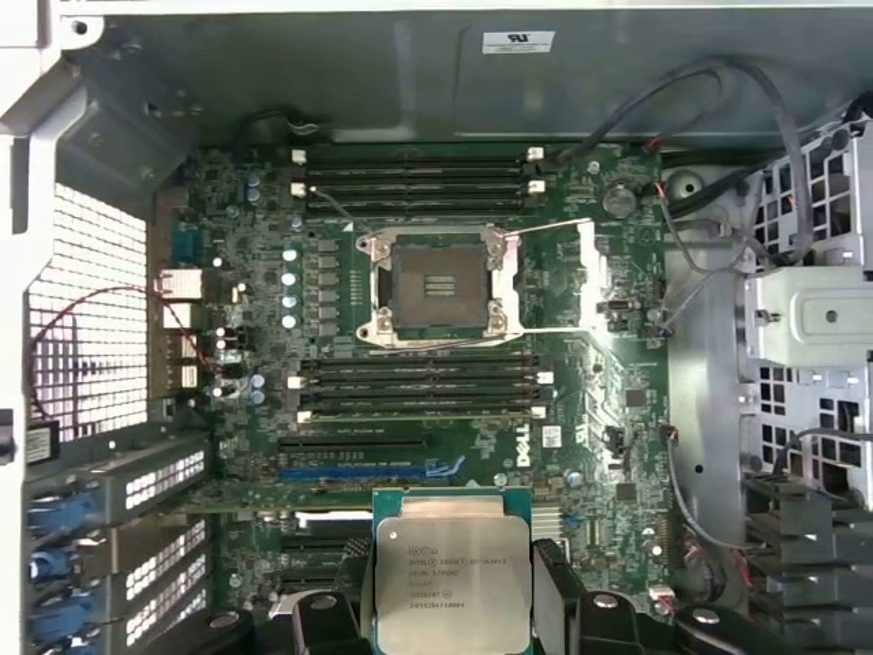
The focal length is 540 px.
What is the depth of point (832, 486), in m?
0.285
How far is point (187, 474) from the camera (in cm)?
29.7
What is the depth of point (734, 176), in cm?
35.2
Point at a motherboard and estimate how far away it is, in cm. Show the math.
Position in the image: (413, 314)
Endpoints: (170, 380), (665, 376)
Size in pixels = sqrt((665 - 170)^2 + (380 - 376)^2) = 495 px
Actual size ≈ 30.2 cm
Depth = focal length * actual size / size in pixels = 540 * 30.2 / 495 = 32.9 cm
